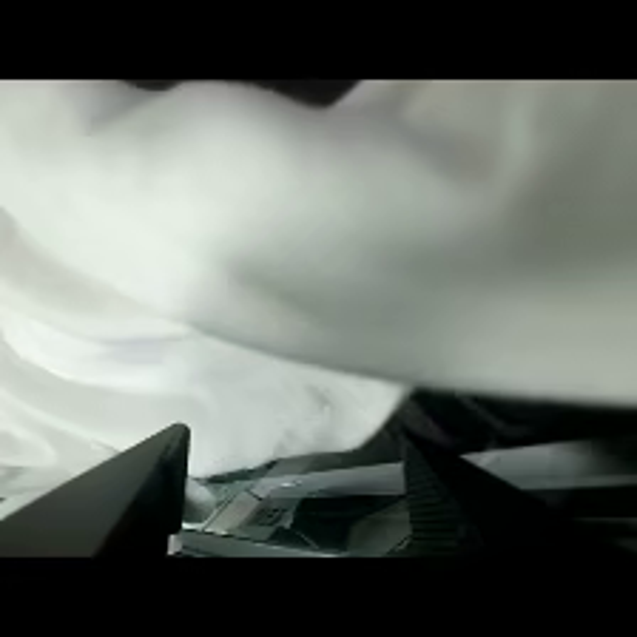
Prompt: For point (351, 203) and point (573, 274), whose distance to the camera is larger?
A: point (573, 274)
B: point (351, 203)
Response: B

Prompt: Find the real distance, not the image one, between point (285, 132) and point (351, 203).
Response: 20 mm.

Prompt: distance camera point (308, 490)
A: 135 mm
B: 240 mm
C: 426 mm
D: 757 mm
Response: B

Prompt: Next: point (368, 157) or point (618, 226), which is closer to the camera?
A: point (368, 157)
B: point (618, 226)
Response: B

